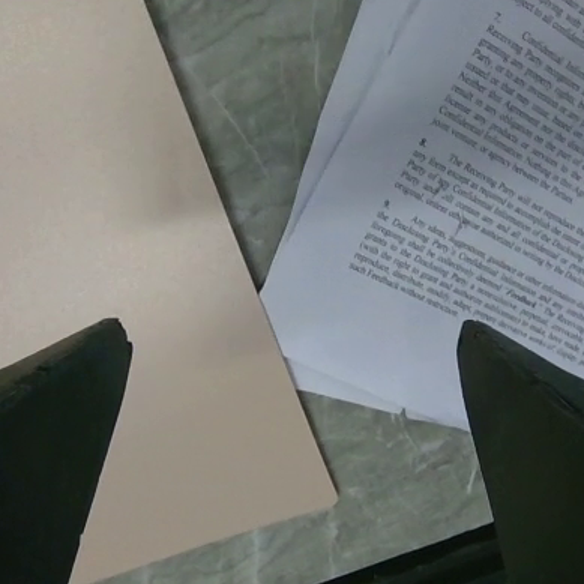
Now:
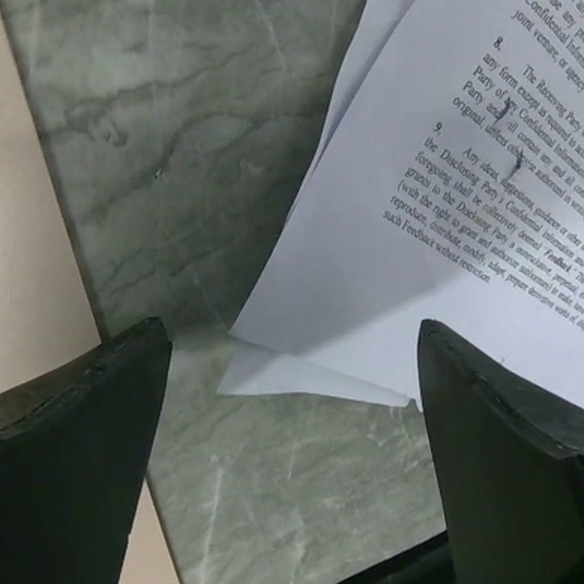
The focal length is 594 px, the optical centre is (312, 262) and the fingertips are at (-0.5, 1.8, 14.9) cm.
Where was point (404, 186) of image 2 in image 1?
[365, 246]
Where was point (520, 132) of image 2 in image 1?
[457, 202]
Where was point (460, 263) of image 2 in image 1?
[426, 301]
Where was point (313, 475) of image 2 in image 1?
[334, 467]
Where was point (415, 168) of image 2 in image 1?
[372, 233]
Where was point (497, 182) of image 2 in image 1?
[446, 239]
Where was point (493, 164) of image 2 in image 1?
[438, 226]
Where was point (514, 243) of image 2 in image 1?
[474, 285]
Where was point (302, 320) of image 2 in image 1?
[304, 339]
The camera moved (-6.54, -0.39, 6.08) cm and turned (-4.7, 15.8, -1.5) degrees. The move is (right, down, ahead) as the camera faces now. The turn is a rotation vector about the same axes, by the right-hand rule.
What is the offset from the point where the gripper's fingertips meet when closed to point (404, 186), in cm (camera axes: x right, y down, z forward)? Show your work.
In image 1: (365, 246)
Lens distortion: small
With the camera's turn undone = (365, 246) rotated by (4.7, -15.8, 1.5) degrees = (201, 195)
Disparity in x = 201 - 404 = -203 px
Pixels from centre = 201 - 312 = -111 px
Depth = (focal length * move right - pixels from centre * move ahead) / disparity = (594 * (-6.54) - (-111) * 6.08) / (-203) = (-3884.76 - (-674.88)) / (-203) = -3209.88 / (-203) = 15.8 cm
Right of the camera = (x - centre x) * depth / focal length = (404 - 312) * 15.8 / 594 = 2.4 cm
Down from the camera = (y - centre y) * depth / focal length = (186 - 262) * 15.8 / 594 = -2.0 cm
From the fingertips = (right, down, depth) - fingertips = (2.4, -2.0, 15.8) - (-0.5, 1.8, 14.9) = (2.9, -3.8, 0.9) cm
Would the fingertips close on that exact spot? no
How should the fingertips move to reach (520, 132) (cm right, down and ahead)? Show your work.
In image 1: (457, 202)
Lens distortion: small
With the camera's turn undone = (457, 202) rotated by (4.7, -15.8, 1.5) degrees = (293, 156)
Disparity in x = 293 - 520 = -227 px
Pixels from centre = 293 - 312 = -19 px
Depth = (focal length * move right - pixels from centre * move ahead) / disparity = (594 * (-6.54) - (-19) * 6.08) / (-227) = (-3884.76 - (-115.52)) / (-227) = -3769.24 / (-227) = 16.6 cm
Right of the camera = (x - centre x) * depth / focal length = (520 - 312) * 16.6 / 594 = 5.8 cm
Down from the camera = (y - centre y) * depth / focal length = (132 - 262) * 16.6 / 594 = -3.6 cm
From the fingertips = (right, down, depth) - fingertips = (5.8, -3.6, 16.6) - (-0.5, 1.8, 14.9) = (6.3, -5.4, 1.7) cm
Would the fingertips close on that exact spot? no
